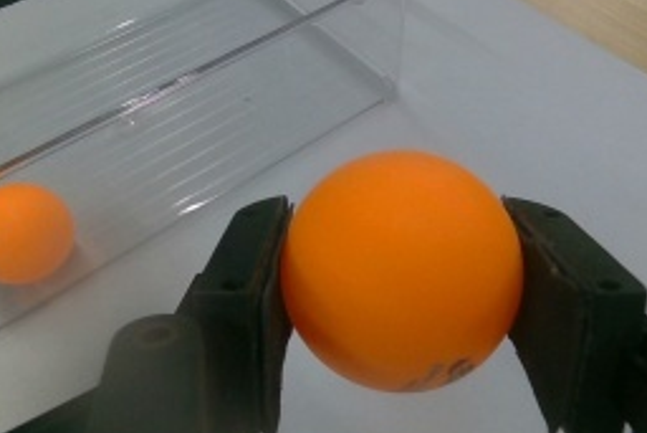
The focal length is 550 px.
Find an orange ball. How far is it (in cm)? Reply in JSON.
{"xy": [400, 262], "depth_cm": 7.6}
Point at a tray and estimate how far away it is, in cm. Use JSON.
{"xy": [155, 107], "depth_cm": 20.4}
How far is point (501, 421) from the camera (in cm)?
19.5
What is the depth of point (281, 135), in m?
0.263
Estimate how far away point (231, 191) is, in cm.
26.3
